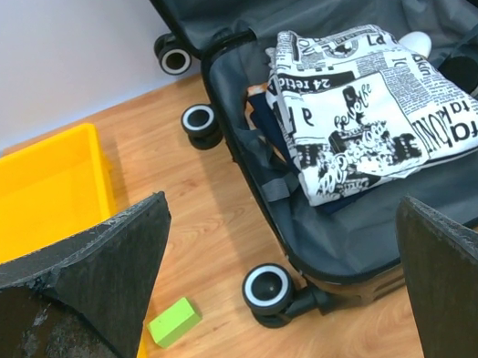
[request] Would a person facing the camera see the green block @ [173, 321] to the right of the black wheel?
[reply] yes
[request] Would light from a torch held at the black wheel have to travel left or right across the picture to reach the green block @ [173, 321]?
[reply] left
[request] Sharing only one half of the picture, right or left, which half would mostly show the folded newsprint-pattern cloth @ [374, 117]?
[reply] right
[request] If you pull the folded newsprint-pattern cloth @ [374, 117] toward the centre of the photo, on which side of it are you, right or left?
[reply] left
